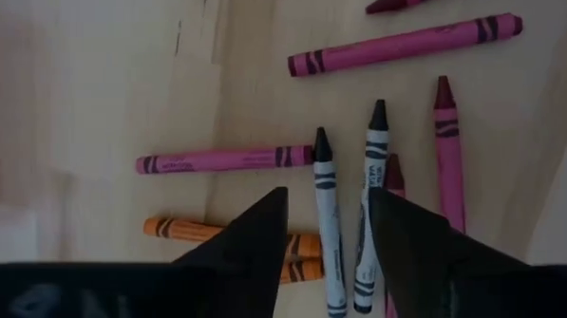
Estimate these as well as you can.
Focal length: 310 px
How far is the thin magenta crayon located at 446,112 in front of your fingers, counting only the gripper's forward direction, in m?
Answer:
0.014
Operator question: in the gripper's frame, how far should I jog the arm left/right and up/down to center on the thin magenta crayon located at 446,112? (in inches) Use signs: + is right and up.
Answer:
+1.6, +1.2
